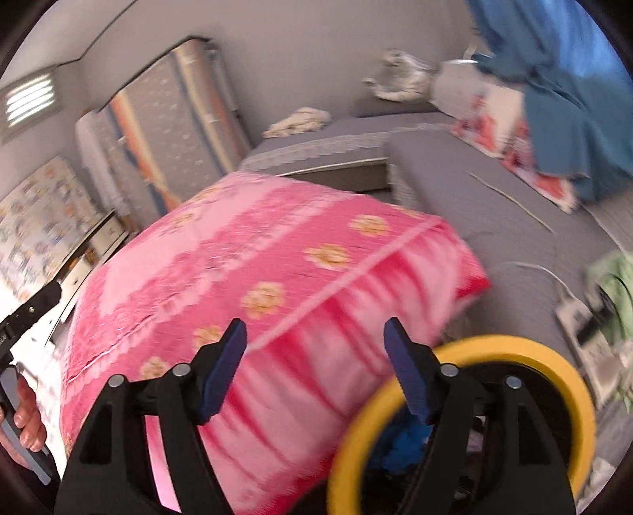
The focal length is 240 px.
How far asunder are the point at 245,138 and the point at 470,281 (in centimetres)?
215.0

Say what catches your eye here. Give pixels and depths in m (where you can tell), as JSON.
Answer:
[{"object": "grey bed", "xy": [474, 197], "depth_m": 0.565}, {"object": "white power strip", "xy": [582, 317]}, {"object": "blue glove", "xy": [399, 443], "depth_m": 0.178}, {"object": "yellow-rimmed trash bin", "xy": [514, 348], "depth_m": 0.173}, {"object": "toy tiger", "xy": [399, 79], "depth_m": 1.556}]

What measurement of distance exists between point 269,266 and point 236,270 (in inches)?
2.20

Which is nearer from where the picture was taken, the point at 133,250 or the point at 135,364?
the point at 135,364

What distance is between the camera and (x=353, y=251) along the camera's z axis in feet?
0.958

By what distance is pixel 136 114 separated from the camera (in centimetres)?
154.4

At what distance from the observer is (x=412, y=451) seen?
168 millimetres

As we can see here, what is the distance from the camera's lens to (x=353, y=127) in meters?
1.502

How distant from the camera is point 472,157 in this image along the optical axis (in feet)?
2.554

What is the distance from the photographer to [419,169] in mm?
770

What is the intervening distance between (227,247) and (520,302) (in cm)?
51.8

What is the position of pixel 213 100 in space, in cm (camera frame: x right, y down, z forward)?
(-84.6, -128.0, 155.3)

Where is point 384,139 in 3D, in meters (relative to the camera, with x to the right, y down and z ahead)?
(0.394, -0.686, 1.254)

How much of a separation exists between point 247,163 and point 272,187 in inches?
42.57

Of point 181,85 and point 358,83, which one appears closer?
point 181,85

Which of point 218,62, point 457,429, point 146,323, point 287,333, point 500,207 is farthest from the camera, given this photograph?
point 218,62

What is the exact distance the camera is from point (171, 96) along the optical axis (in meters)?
1.478

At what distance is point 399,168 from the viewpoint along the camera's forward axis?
3.162 ft
